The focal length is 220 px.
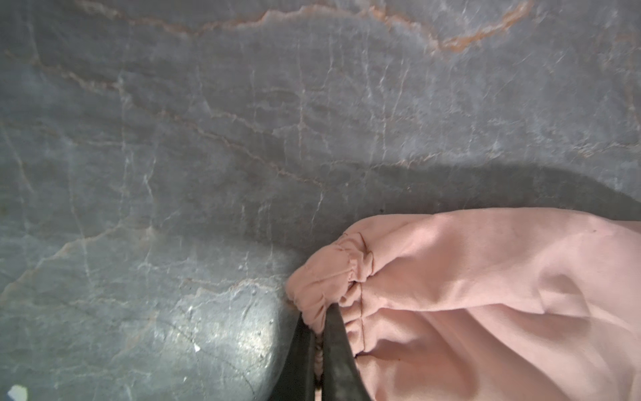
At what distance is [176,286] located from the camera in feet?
0.351

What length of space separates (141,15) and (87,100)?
0.039 m

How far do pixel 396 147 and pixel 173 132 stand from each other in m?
0.111

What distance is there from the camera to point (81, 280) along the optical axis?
9.8 cm

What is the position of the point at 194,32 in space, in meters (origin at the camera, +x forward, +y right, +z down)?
(0.096, -0.054, -0.064)

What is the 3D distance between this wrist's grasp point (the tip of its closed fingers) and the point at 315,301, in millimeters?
10

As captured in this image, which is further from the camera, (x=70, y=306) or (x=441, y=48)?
(x=441, y=48)

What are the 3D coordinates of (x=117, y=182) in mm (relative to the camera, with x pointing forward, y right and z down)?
(96, -87, -4)

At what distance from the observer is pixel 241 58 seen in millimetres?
101

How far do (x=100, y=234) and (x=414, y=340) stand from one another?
0.169m

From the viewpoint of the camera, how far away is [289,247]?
118 millimetres

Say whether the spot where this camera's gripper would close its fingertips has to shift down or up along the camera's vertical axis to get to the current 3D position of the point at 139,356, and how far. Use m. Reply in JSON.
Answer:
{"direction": "down", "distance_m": 0.023}

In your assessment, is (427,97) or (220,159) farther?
(427,97)

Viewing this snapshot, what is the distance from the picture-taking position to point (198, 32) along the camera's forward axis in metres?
0.096

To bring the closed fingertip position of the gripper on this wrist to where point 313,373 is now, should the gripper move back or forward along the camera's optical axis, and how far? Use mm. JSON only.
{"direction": "back", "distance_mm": 25}

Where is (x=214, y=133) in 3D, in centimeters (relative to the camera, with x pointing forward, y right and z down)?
(10.3, -4.8, -2.5)

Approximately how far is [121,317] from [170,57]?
11.1cm

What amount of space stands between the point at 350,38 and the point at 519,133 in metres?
0.125

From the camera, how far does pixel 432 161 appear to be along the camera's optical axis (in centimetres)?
13.2

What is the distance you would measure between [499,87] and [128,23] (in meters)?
0.194

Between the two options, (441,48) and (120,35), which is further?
(441,48)

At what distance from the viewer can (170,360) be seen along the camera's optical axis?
0.111 m

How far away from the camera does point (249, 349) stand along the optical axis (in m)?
0.120

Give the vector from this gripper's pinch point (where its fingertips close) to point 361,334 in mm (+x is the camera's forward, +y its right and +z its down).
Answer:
(28, 23, 22)

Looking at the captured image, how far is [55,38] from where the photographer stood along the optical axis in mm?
85
